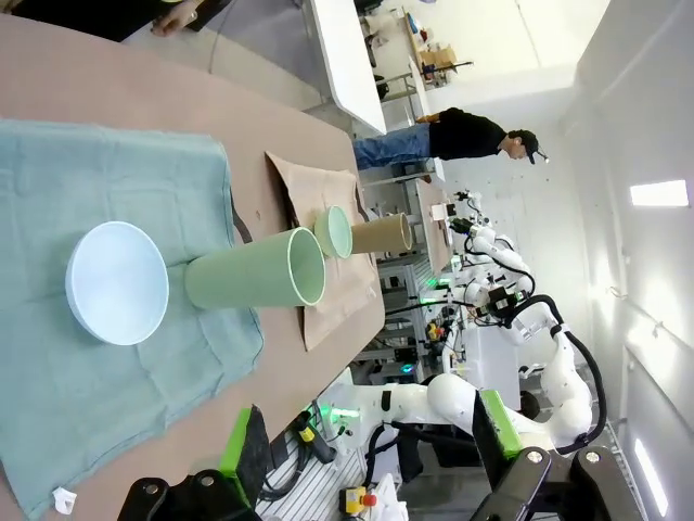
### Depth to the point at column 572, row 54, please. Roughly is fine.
About 12 ft

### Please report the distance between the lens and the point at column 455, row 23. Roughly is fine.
About 13 ft

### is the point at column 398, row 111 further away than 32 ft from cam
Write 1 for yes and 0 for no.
0

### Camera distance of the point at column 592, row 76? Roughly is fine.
About 10 ft

